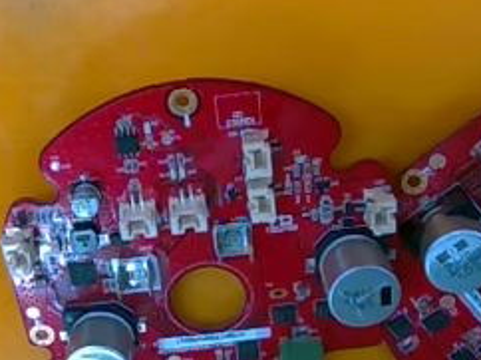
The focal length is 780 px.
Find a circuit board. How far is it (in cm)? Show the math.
Location: (140, 193)
Edges: (2, 247), (319, 247)
Span in the image = 319 - 2 = 317 px
True span ≈ 7.2 cm
Depth = focal length × true span / span in the image = 780 × 7.2 / 317 = 17.7 cm
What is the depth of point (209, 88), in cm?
16.2
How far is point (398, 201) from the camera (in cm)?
18.2
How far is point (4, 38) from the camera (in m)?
0.172
